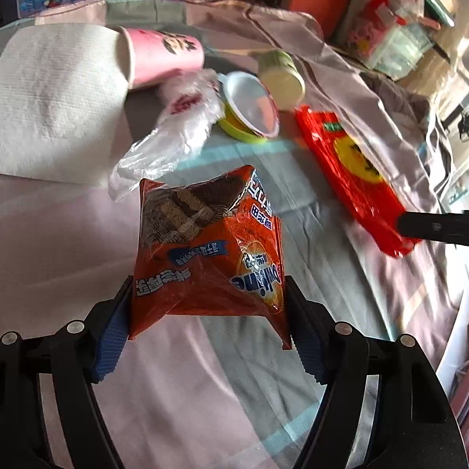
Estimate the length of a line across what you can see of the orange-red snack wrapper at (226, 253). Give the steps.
Physical size ~ 6.1 cm
Endpoints: (138, 249), (282, 257)
Apparent size = sqrt((282 - 138)**2 + (257 - 249)**2) = 144 px
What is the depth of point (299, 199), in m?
0.194
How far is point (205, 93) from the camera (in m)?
0.178
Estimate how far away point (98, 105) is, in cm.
16.4
